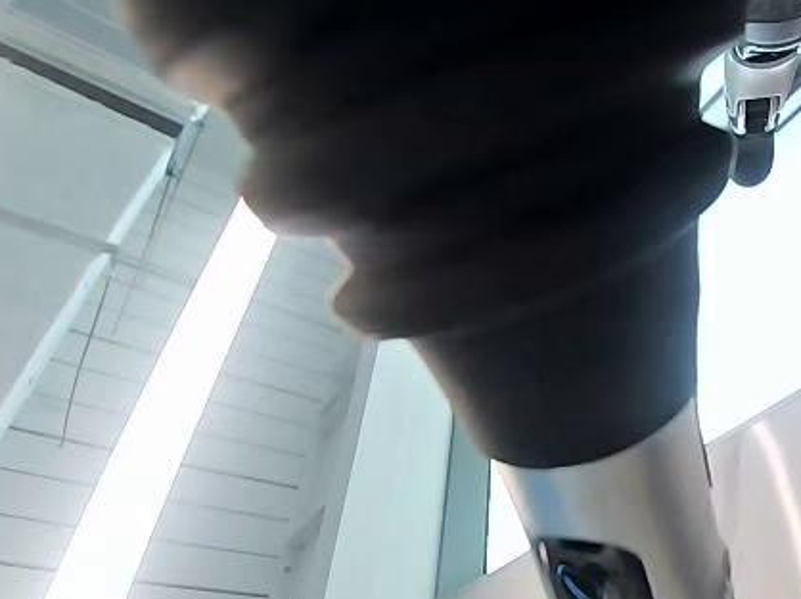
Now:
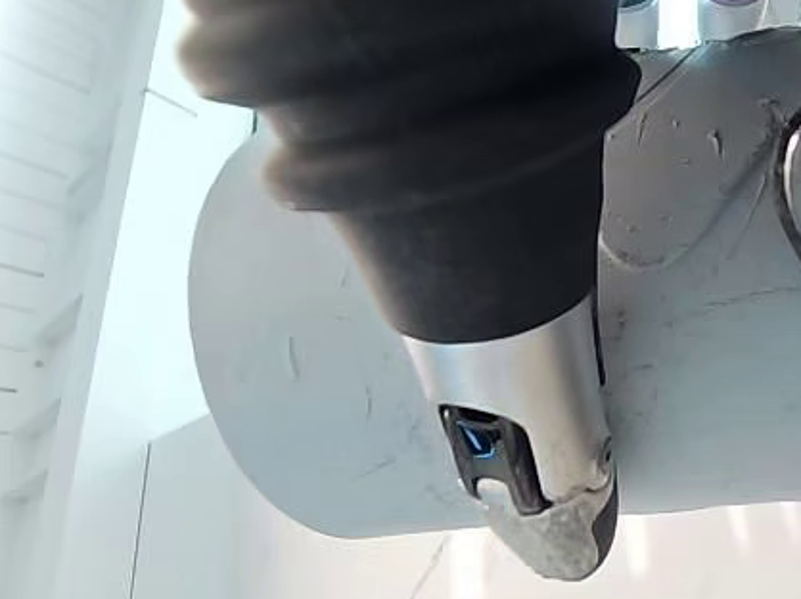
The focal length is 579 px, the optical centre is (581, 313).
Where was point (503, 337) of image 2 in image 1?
moved
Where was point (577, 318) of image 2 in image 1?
moved
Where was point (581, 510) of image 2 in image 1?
on the gripper
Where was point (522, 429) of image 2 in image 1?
moved
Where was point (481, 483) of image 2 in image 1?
on the gripper
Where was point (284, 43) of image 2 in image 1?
on the gripper
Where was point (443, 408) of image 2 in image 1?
on the gripper
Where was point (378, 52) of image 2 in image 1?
on the gripper
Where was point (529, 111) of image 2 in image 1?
on the gripper
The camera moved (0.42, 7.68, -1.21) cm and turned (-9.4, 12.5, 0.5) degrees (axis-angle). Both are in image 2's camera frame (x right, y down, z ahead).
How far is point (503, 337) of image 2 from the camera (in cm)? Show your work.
Match in image 1: it moved, so can't triangulate
Estimated depth ≈ 6.6 cm
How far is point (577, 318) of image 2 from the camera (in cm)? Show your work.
Match in image 1: it moved, so can't triangulate
Estimated depth ≈ 6.7 cm
